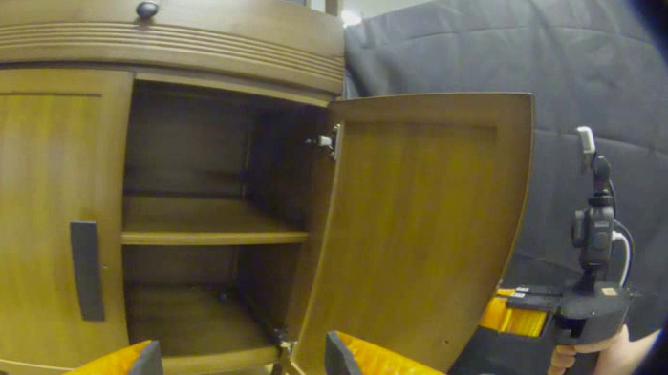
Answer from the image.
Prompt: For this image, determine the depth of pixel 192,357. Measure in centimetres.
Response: 47.8 cm

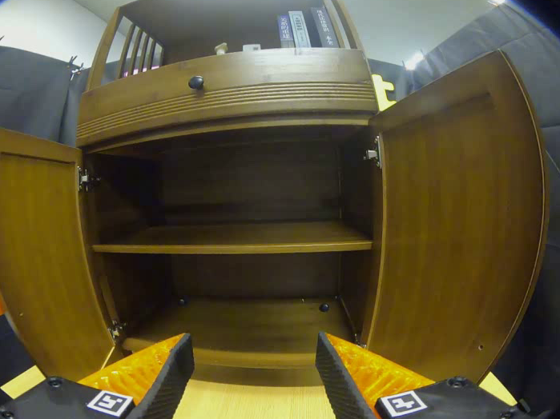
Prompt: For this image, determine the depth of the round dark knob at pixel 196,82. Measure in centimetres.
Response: 34.0 cm

